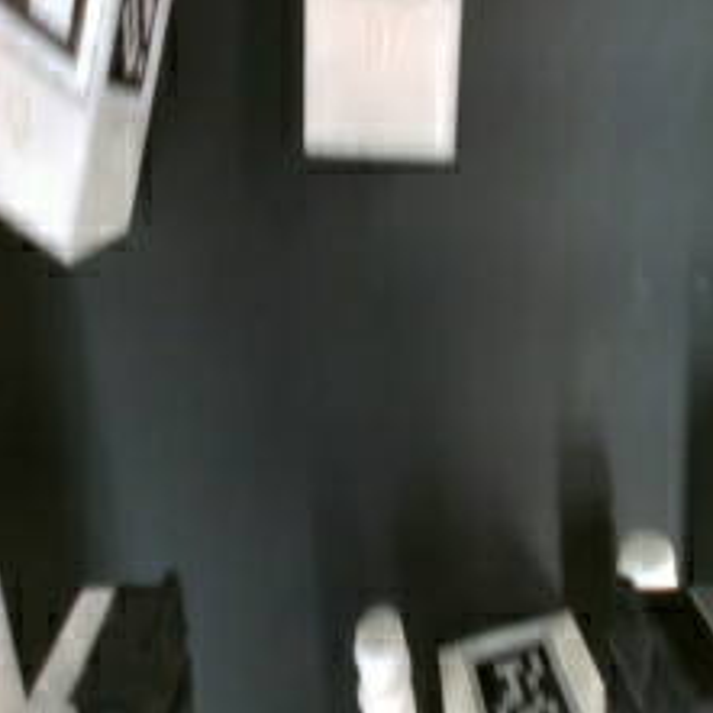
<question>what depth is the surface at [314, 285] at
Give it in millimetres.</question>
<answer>137</answer>
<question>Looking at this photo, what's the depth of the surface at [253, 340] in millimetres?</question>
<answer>138</answer>
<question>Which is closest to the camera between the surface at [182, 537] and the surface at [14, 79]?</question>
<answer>surface at [14, 79]</answer>
